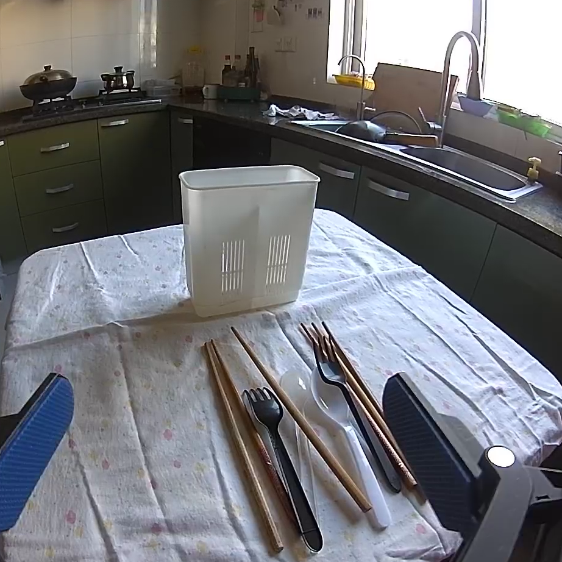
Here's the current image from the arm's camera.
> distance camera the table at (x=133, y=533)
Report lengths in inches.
I'd estimate 8.5 in.
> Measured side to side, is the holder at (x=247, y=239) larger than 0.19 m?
nope
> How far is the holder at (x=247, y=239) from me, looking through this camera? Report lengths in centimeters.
Depth: 39.8 cm.
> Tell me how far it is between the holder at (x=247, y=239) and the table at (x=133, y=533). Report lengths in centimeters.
Roughly 30.1 cm.
